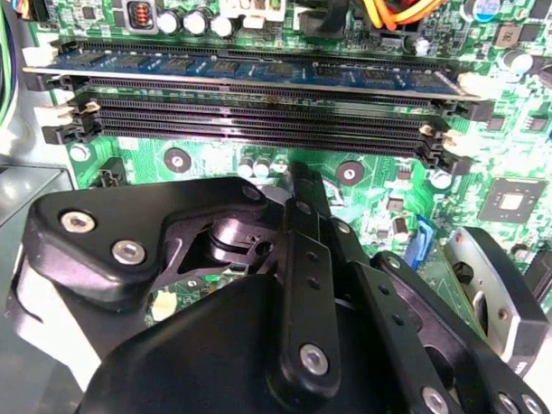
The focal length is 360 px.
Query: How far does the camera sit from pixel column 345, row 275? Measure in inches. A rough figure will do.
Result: approx. 4 in
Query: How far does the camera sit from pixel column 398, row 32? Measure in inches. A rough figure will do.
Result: approx. 4 in
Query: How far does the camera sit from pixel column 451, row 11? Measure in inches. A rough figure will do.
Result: approx. 5 in
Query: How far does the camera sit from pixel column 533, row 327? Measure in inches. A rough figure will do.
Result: approx. 4 in
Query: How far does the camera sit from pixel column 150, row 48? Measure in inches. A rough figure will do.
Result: approx. 5 in
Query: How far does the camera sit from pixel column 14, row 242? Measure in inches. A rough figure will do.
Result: approx. 6 in
